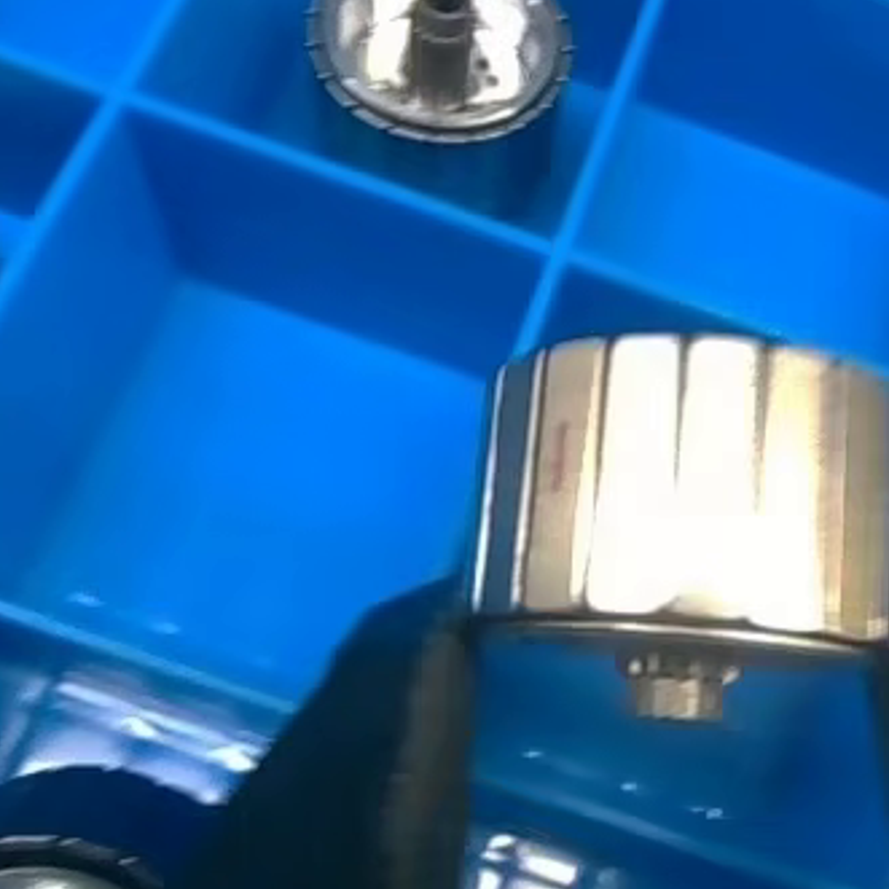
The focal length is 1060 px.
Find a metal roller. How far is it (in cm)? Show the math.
Pixel: (691, 498)
Opposite edges: (690, 337), (690, 718)
Apparent span = 718 − 337 = 381 px
Physical span ≈ 3.4 cm
Distance from the camera = focal length × physical span / apparent span = 1060 × 3.4 / 381 = 9.5 cm
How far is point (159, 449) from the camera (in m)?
0.145
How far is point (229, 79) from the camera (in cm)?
14.8
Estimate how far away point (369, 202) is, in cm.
12.9
